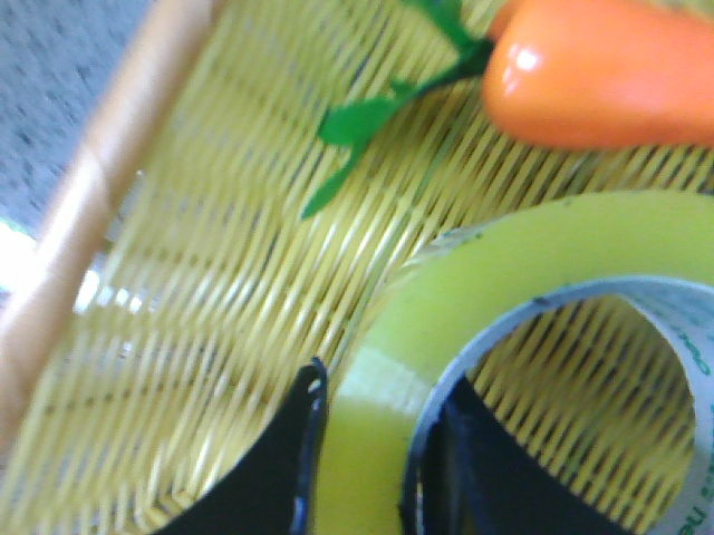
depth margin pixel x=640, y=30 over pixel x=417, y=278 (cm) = 5.9
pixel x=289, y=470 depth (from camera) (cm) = 7.9
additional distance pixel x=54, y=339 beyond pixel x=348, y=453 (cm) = 3.8
